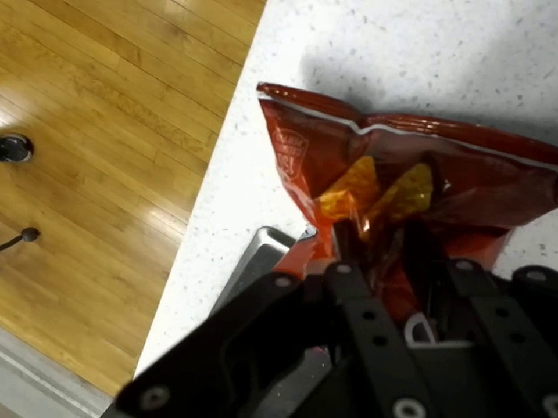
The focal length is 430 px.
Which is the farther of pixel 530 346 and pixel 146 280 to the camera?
pixel 146 280

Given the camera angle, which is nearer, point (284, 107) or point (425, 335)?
point (425, 335)

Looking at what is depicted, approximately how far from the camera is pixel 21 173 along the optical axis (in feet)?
5.17

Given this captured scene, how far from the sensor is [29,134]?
1.46m

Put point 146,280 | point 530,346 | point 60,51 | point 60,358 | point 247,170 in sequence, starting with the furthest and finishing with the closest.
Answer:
point 60,358 → point 146,280 → point 60,51 → point 247,170 → point 530,346

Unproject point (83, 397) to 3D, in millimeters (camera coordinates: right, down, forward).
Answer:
(-1030, 998, 2316)

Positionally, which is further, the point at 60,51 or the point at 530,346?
the point at 60,51

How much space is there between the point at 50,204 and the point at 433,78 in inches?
66.57

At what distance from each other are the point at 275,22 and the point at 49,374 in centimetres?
263.6

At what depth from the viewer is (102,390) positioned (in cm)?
226.3

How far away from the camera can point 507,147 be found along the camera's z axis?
0.506 ft

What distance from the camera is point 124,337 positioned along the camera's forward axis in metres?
1.89

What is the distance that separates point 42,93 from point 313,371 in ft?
4.57

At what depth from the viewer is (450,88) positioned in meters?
0.17

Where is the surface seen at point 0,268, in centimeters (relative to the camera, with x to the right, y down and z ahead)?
(-124.7, 26.8, 198.8)

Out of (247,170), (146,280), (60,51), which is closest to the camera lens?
(247,170)

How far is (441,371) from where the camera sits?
8.8cm

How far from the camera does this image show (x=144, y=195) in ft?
4.61

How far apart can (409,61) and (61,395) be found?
2.77 meters

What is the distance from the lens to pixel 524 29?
0.15 m

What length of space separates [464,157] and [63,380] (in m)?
2.63

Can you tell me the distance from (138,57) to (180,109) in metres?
0.17

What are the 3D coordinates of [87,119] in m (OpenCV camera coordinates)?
(-0.582, -0.273, 1.338)
